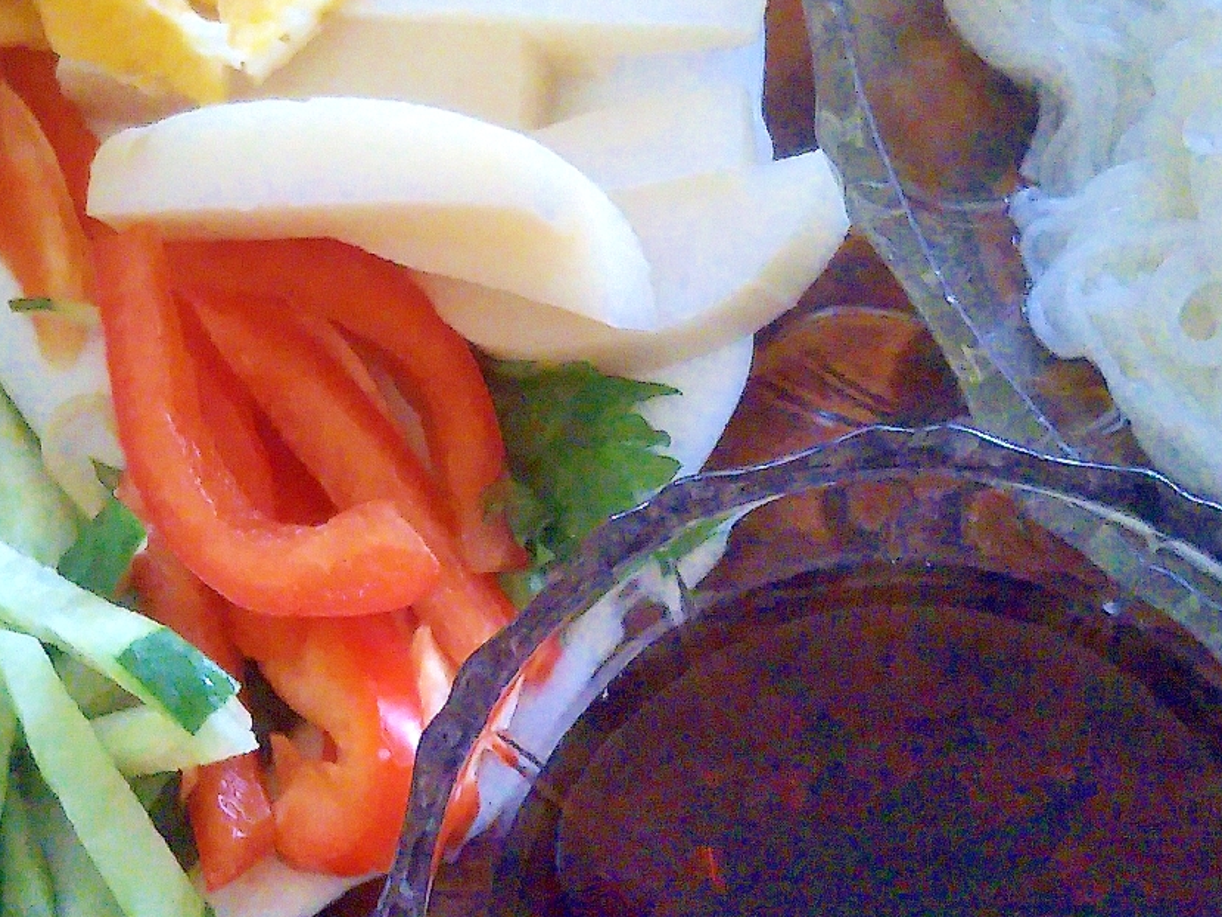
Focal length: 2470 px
the white food slice at (x=382, y=198) tip-to-tip length - 5.5 centimetres
required jaw opening for the white food slice at (x=382, y=198) - 1.5 centimetres
